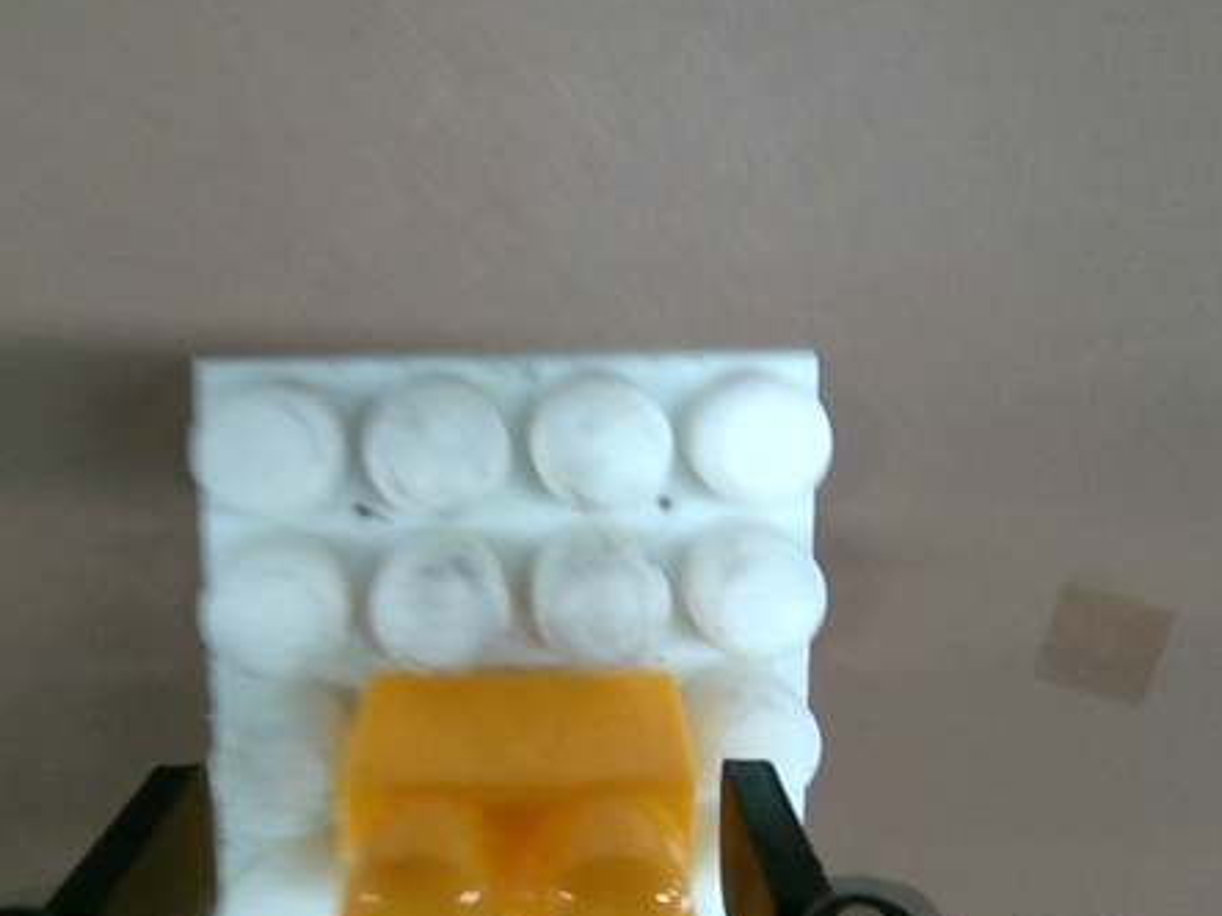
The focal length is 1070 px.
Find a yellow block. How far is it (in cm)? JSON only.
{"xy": [514, 809], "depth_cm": 17.8}
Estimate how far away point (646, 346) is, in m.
0.226
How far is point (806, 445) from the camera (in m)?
0.208
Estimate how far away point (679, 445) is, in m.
0.219
